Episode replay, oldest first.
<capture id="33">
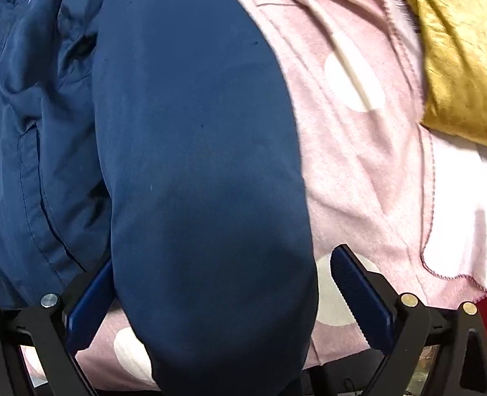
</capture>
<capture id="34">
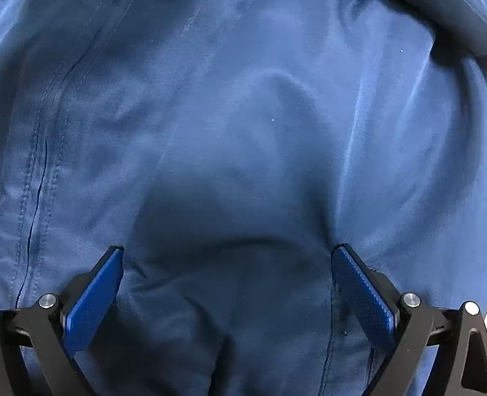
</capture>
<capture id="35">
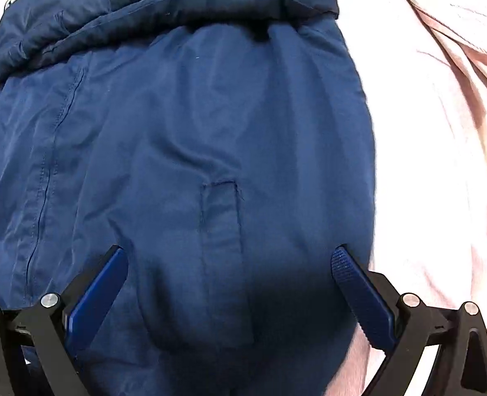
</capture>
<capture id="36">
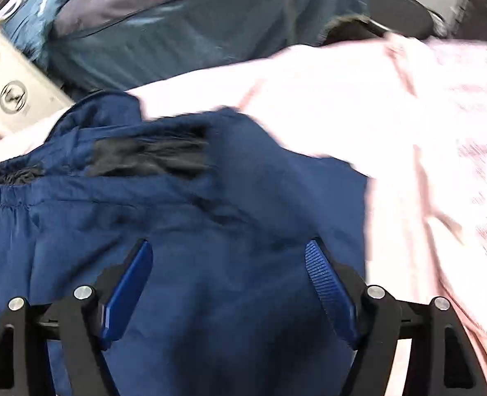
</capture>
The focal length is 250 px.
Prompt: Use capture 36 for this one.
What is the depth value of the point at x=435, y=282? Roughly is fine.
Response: 0.17 m.

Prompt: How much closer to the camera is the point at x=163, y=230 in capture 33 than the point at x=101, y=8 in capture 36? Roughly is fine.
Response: 0.50 m.

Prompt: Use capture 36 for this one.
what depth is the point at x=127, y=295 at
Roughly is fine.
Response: 0.08 m.

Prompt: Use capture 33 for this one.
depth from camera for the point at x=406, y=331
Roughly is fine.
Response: 0.06 m.

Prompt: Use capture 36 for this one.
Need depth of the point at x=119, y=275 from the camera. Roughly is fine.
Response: 0.08 m.

